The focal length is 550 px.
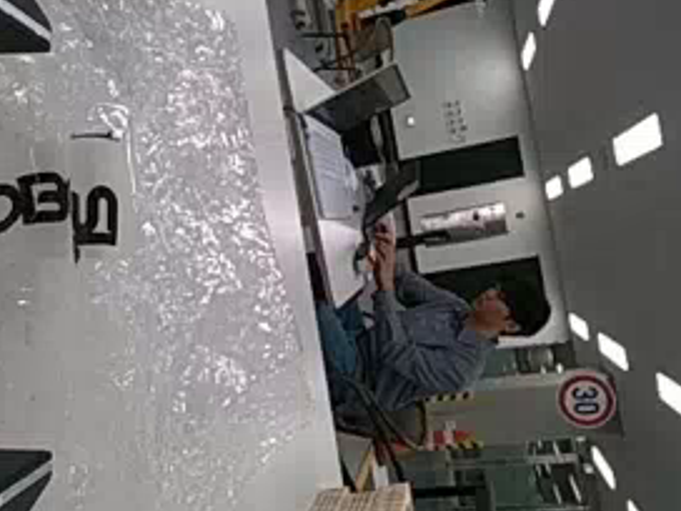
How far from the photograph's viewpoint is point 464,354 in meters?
1.91

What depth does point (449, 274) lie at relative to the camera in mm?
10564

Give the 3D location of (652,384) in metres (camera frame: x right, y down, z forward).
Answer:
(3.247, 1.349, 5.835)

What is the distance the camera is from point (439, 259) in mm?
10643

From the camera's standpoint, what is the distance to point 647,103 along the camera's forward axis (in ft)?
15.46

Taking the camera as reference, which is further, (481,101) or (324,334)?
(481,101)

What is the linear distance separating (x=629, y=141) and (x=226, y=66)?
5.66m

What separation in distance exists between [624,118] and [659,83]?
984 mm

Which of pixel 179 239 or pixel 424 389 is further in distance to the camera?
pixel 424 389

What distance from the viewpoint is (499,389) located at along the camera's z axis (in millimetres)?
7900

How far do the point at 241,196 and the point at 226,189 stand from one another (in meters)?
0.02

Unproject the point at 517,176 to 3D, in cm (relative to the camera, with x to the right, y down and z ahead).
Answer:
(315.8, -142.5, 993.2)

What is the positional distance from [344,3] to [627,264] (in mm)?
4303

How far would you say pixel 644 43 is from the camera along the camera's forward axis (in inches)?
178.56

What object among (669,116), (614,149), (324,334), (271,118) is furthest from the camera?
(614,149)

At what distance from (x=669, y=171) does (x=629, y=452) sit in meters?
4.37

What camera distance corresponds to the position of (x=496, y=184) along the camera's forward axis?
1005.7cm

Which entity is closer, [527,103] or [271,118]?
[271,118]

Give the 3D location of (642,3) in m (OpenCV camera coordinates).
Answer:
(2.417, -2.027, 4.433)

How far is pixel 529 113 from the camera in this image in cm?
976.5

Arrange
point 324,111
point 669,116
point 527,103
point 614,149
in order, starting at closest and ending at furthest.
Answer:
point 324,111, point 669,116, point 614,149, point 527,103

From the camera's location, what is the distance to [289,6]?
4166mm

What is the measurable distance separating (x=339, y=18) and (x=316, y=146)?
5.66 metres
